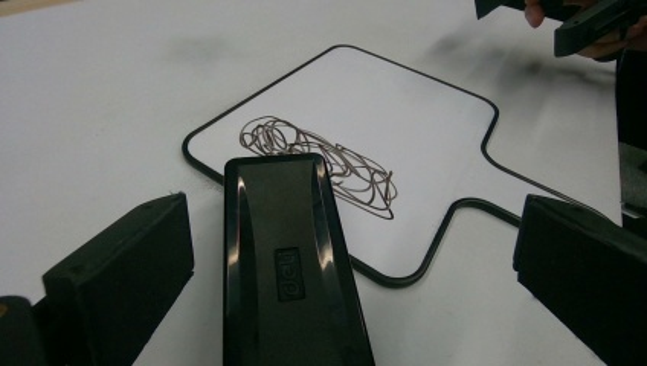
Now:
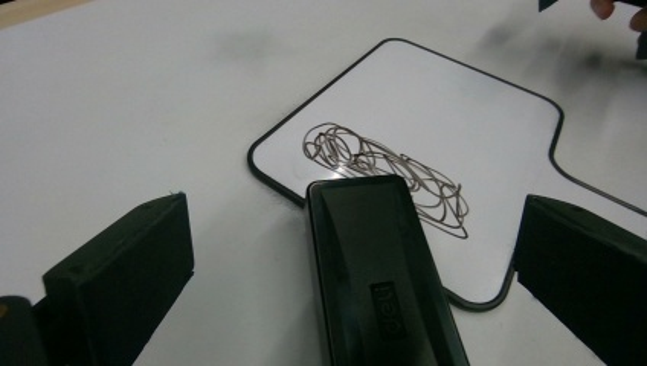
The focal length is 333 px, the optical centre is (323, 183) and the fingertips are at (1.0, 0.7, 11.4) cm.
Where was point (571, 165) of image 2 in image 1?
[502, 156]
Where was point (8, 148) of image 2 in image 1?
out of view
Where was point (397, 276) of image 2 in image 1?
[303, 243]
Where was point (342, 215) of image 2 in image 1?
[256, 188]
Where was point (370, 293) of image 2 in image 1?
[273, 257]
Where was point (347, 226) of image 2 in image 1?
[259, 198]
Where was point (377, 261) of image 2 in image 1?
[285, 229]
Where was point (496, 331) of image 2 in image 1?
[413, 305]
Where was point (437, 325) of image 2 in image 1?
[336, 288]
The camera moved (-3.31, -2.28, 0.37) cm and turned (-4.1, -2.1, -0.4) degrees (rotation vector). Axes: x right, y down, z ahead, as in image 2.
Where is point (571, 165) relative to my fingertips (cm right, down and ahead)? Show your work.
In image 1: (502, 156)
Lens distortion: small
With the camera's turn undone = (502, 156) rotated by (4.1, 2.1, 0.4) degrees = (520, 132)
Disparity in x = 520 − 571 = -51 px
Pixels from centre = 520 − 323 = 197 px
Depth = (focal length × move right − pixels from centre × move ahead) / disparity = (333 × (-3.31) − 197 × 0.37) / (-51) = (-1102.23 − 72.89) / (-51) = -1175.12 / (-51) = 23.0 cm
Right of the camera ≈ 17.4 cm
Down from the camera ≈ -1.2 cm
From the fingertips = (right, down, depth) − fingertips = (17.4, -1.2, 23.0) − (1.0, 0.7, 11.4) = (16.4, -1.9, 11.6) cm
Would closing now pinch that exact spot? no
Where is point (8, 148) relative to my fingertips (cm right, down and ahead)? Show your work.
In image 1: out of view, so can't triangulate
Depth by eye ≈ 19.7 cm
Right of the camera ≈ -18.9 cm
Down from the camera ≈ -2.1 cm
From the fingertips = (right, down, depth) − fingertips = (-18.9, -2.1, 19.7) − (1.0, 0.7, 11.4) = (-19.9, -2.8, 8.3) cm
Would closing now pinch that exact spot? no
